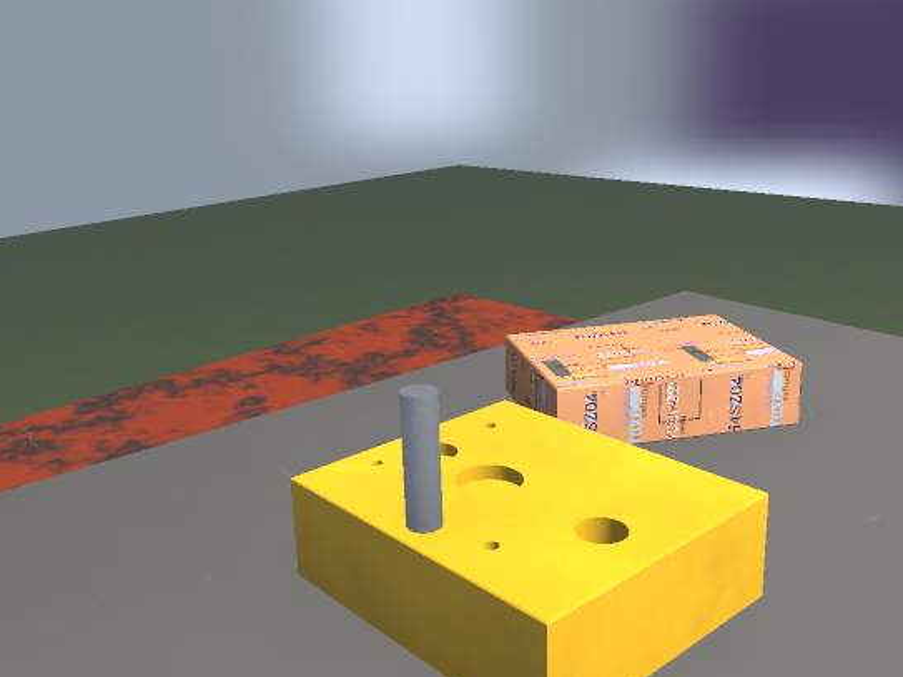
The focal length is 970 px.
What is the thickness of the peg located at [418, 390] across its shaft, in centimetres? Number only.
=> 1
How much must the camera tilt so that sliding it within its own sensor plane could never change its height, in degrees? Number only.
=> 73
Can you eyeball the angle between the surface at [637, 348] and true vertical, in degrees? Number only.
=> 90
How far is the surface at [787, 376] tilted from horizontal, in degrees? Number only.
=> 90
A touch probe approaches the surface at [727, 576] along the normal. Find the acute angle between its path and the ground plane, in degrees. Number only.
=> 0
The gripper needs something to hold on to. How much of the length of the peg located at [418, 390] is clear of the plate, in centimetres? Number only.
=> 4
